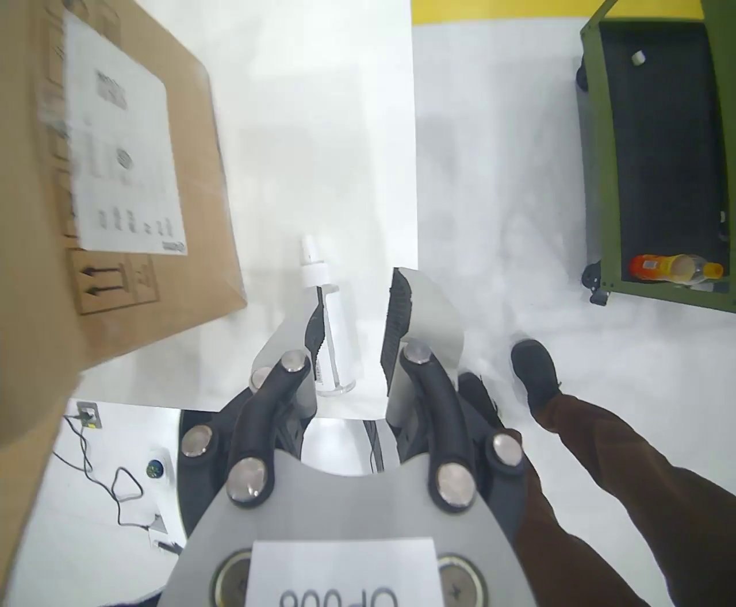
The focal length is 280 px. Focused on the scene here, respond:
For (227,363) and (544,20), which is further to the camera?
(544,20)

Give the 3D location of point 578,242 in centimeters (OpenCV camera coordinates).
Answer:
(67.5, -16.1, 77.4)

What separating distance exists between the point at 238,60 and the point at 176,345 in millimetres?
297

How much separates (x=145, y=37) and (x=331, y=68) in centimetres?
14.1

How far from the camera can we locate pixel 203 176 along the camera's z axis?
0.768 feet

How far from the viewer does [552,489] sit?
86.7 cm

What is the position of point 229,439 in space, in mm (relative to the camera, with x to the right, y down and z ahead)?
(-33, 39, 75)

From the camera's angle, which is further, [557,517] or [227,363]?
[557,517]

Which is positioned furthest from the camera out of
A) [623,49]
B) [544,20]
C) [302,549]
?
[544,20]

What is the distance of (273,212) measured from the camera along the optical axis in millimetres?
264

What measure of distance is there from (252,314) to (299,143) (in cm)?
17.1

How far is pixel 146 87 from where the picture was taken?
0.176m

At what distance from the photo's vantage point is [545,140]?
753 mm

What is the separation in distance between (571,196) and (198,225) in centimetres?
96.8

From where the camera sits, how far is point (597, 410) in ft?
1.959

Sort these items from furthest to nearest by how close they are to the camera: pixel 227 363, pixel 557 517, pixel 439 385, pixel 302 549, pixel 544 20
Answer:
pixel 557 517 → pixel 544 20 → pixel 227 363 → pixel 439 385 → pixel 302 549

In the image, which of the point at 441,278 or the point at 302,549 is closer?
the point at 302,549

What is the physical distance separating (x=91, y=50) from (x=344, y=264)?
0.212 meters

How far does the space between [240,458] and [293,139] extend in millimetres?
262

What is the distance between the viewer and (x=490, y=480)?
0.061 meters

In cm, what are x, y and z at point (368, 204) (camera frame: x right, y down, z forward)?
(1.3, -8.2, 24.8)

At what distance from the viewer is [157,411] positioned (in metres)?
0.673

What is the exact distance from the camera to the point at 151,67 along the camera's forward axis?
18.1cm
